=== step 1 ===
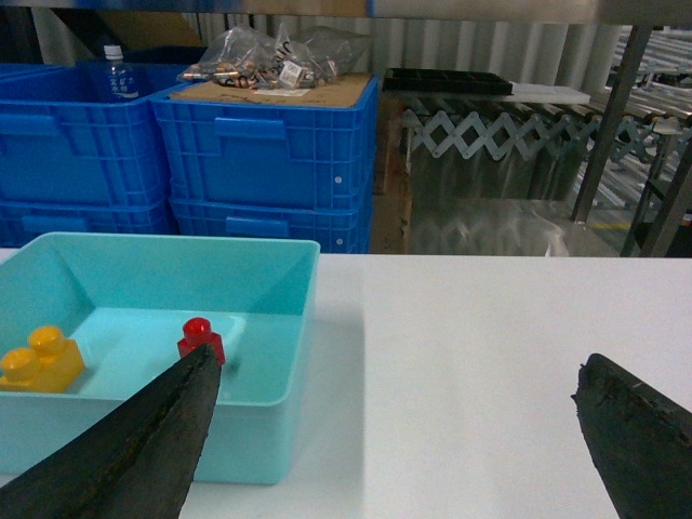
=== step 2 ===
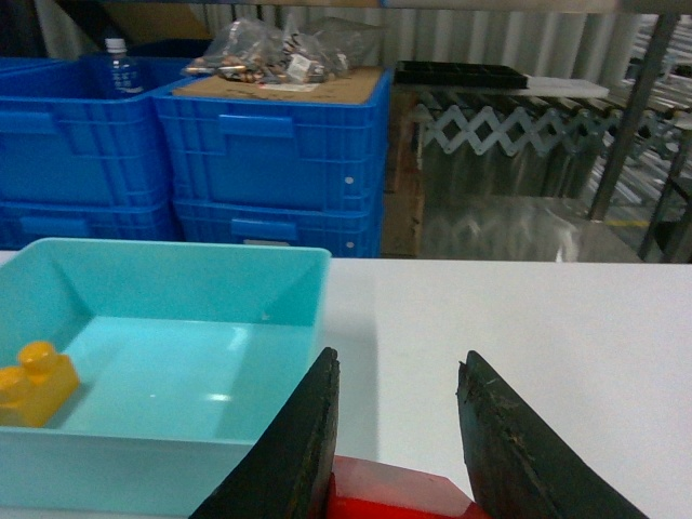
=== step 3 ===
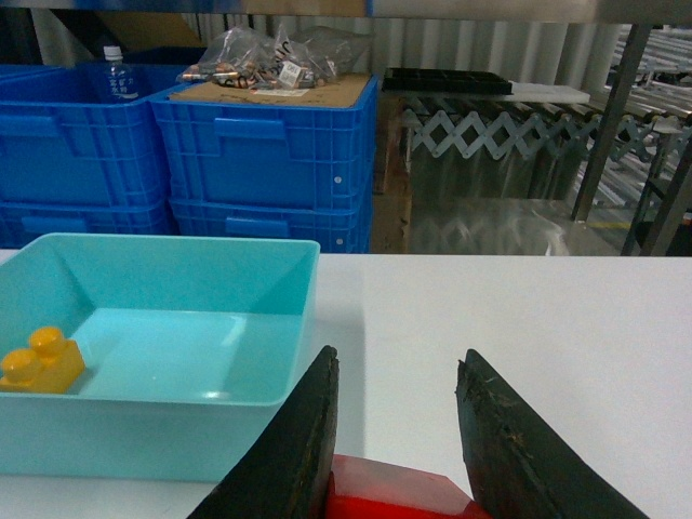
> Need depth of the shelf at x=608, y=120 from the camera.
The shelf at x=608, y=120 is at a depth of 123.9 cm.
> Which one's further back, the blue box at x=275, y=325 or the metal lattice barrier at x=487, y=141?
Depth comparison of the blue box at x=275, y=325 and the metal lattice barrier at x=487, y=141: the farther is the metal lattice barrier.
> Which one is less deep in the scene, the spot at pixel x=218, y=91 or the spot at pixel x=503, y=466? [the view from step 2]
Of the two, the spot at pixel x=218, y=91 and the spot at pixel x=503, y=466, the one nearest the camera is the spot at pixel x=503, y=466.
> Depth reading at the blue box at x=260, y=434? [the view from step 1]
Seen from the camera, the blue box at x=260, y=434 lies at a depth of 30.1 cm.
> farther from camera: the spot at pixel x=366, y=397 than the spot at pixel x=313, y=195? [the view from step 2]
no
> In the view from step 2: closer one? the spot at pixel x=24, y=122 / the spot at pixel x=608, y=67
Comparing the spot at pixel x=24, y=122 with the spot at pixel x=608, y=67, the nearer to the camera is the spot at pixel x=24, y=122.
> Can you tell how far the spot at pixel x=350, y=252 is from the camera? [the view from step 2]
From where the picture was taken, the spot at pixel x=350, y=252 is about 69.1 cm away.
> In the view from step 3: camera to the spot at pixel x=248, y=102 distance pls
The camera sees the spot at pixel x=248, y=102 at a depth of 70.1 cm.
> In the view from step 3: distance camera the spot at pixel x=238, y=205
Relative to the camera, the spot at pixel x=238, y=205 sits at a depth of 70.4 cm.
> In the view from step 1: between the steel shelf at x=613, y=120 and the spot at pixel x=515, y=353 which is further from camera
Of the pair the steel shelf at x=613, y=120 and the spot at pixel x=515, y=353, the one farther out is the steel shelf at x=613, y=120.
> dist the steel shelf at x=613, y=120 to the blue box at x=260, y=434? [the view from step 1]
distance from the steel shelf at x=613, y=120 to the blue box at x=260, y=434 is roughly 134.9 cm
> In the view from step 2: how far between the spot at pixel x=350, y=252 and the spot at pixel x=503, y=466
The distance separating the spot at pixel x=350, y=252 and the spot at pixel x=503, y=466 is roughly 62.0 cm.
